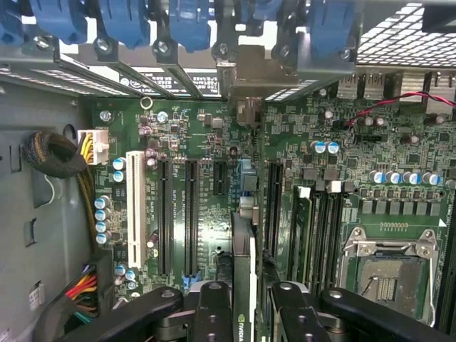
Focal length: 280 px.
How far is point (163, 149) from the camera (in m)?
0.207
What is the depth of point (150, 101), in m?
0.201
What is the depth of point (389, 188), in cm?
21.1
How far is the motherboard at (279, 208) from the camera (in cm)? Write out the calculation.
Actual size ≈ 26.9 cm
Edges: (97, 208), (451, 208)
Size in the image = 451 − 97 = 354 px
Depth = focal length × actual size / size in the image = 280 × 26.9 / 354 = 21.3 cm
